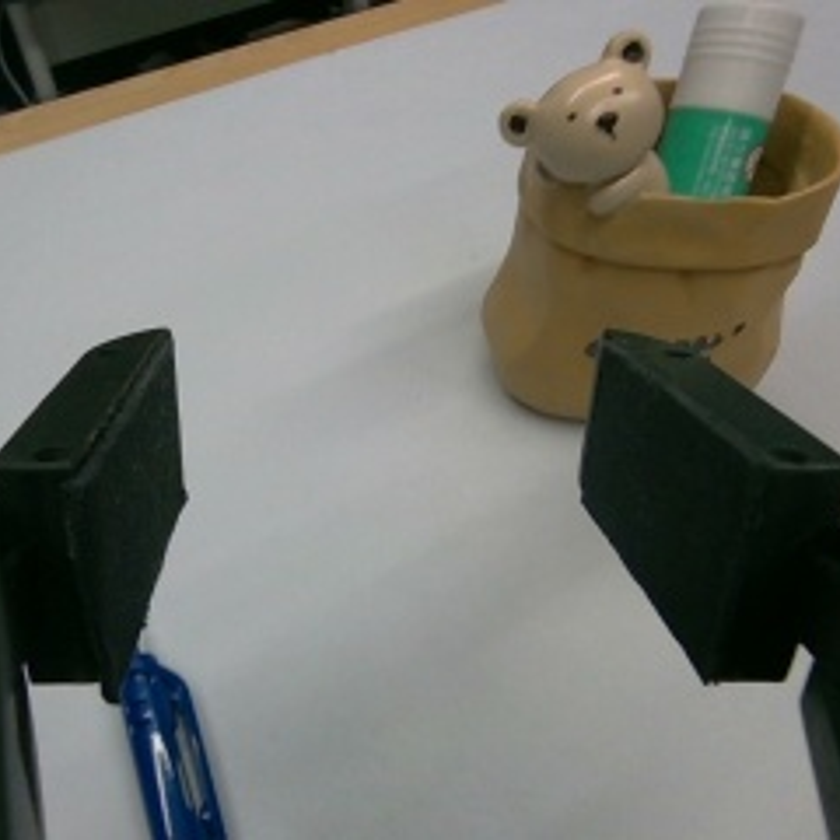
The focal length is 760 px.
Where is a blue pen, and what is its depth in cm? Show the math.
Location: (173, 750)
Endpoints: (133, 757), (200, 740)
Apparent span = √((200 - 133)² + (757 - 740)²) = 69 px
True span ≈ 1.5 cm
Distance = focal length · true span / apparent span = 760 · 1.5 / 69 = 16.5 cm
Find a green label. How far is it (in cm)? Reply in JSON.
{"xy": [715, 155], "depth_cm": 19.4}
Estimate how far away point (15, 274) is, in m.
0.314
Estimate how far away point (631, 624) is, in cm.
18.7
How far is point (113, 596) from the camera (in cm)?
8.3
